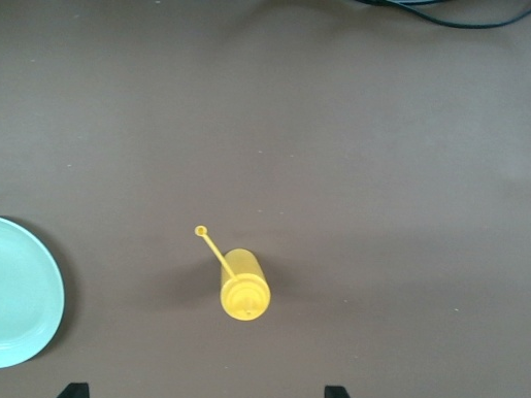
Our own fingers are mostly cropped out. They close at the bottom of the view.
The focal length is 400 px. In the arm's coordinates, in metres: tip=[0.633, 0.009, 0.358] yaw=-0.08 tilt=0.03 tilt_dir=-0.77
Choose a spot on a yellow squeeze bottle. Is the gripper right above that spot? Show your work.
Yellow squeeze bottle: at (244, 288)
Spot straight below the gripper: (218, 257)
Gap right in the picture ≈ 0.026 m
Gap up in the picture ≈ -0.007 m
Picture right, in the arm's axes = (cos(yaw), sin(yaw)) = (cos(-0.08), sin(-0.08)) = (0.997, -0.080)
Picture up, in the arm's axes = (-sin(yaw), cos(yaw)) = (0.080, 0.997)
Move = gap right · picture right + gap up · picture up = 0.026 · (0.997, -0.080) + (-0.007) · (0.080, 0.997) = (0.025, -0.009) m
Target = tip + move = (0.633, 0.009) + (0.025, -0.009) = (0.658, 0.000) m
Length of the move = √(0.025² + (-0.009)²) = 0.027 m
Lined up (within 0.02 m)? 0.027 ≥ 0.02, so no
